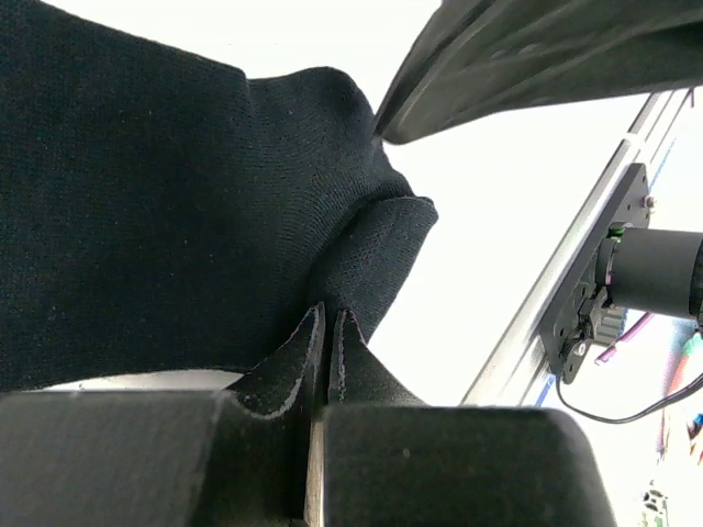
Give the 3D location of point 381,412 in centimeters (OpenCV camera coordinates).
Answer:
(0.2, 1.1, 3.3)

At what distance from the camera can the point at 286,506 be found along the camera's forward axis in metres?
0.067

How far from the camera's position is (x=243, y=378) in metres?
0.086

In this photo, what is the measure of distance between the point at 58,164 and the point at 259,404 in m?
0.075

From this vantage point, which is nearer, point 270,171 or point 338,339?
point 338,339

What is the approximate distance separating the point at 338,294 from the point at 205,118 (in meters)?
0.068

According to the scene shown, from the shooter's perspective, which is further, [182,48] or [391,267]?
[391,267]

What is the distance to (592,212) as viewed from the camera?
1.070ft

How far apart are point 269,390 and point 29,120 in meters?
0.080

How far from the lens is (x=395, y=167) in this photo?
0.178m

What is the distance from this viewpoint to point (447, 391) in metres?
0.228

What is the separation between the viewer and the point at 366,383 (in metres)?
0.083

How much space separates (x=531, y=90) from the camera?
0.101 m

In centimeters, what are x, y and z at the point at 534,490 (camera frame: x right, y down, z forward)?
(1.3, 1.6, 3.0)

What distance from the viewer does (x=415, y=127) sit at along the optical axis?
4.31 inches

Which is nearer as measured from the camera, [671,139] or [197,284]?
[197,284]

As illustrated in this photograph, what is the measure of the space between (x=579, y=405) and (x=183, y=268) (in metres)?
0.358

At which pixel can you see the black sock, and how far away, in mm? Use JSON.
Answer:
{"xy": [165, 198], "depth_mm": 115}
